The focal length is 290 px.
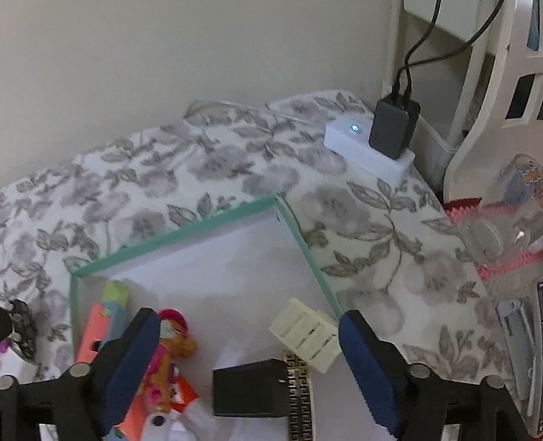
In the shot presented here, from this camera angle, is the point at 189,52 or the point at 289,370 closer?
the point at 289,370

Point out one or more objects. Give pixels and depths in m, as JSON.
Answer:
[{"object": "cream hair clip", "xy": [304, 333], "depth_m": 0.180}, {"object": "patterned strip", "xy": [299, 400], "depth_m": 0.180}, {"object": "puppy toy", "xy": [166, 353], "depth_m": 0.177}, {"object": "box", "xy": [290, 226], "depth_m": 0.265}, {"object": "white power strip", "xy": [368, 150], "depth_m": 0.322}, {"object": "black block", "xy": [249, 391], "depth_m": 0.168}]

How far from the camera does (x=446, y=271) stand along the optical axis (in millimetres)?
252

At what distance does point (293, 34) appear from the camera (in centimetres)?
38.9

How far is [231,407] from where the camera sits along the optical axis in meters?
0.166

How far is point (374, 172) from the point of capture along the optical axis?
0.333 meters

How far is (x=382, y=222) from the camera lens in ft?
0.960

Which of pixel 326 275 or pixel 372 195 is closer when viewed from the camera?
pixel 326 275

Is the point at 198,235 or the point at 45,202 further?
the point at 45,202

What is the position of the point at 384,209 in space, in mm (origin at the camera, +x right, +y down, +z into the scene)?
(125, -13, 303)

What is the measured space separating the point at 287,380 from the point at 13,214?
491mm

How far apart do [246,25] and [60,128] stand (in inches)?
14.03

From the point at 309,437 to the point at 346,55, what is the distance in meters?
0.529

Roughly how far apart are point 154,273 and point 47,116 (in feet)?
1.202

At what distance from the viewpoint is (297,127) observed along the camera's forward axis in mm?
396

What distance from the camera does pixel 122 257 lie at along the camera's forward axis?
0.843 feet

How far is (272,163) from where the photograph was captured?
0.351 metres

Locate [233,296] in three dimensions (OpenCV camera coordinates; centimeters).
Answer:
(-3.3, 6.7, 24.9)
